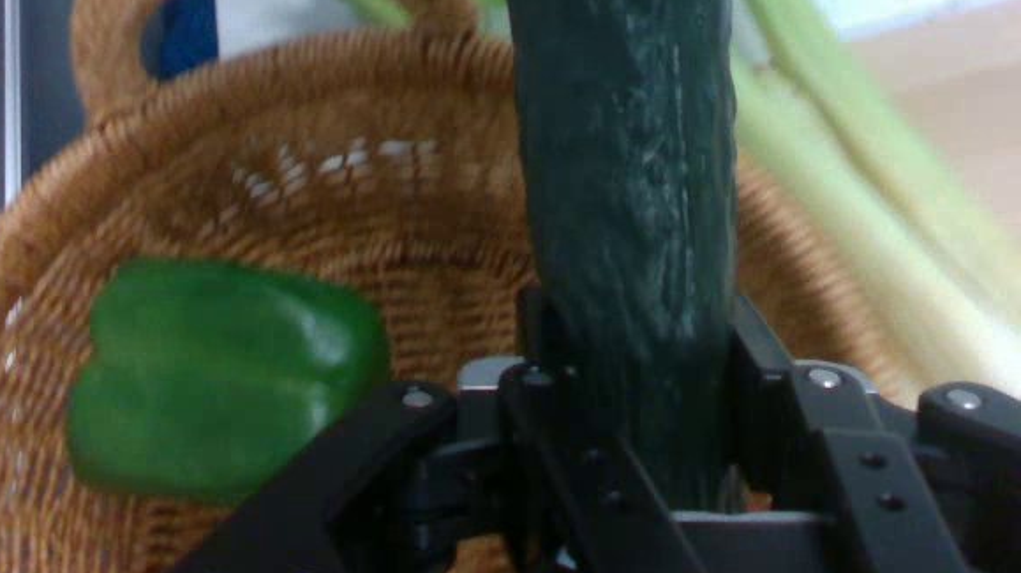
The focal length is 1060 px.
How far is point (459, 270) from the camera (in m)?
0.333
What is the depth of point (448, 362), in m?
0.326
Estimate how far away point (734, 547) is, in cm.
10.5
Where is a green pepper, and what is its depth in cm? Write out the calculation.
Pixel: (219, 376)
Edge pixels: (215, 504), (242, 267)
Apparent size = √((242 − 215)² + (504 − 267)²) = 239 px
Actual size ≈ 6.0 cm
Depth = focal length × actual size / apparent size = 1060 × 6.0 / 239 = 26.6 cm
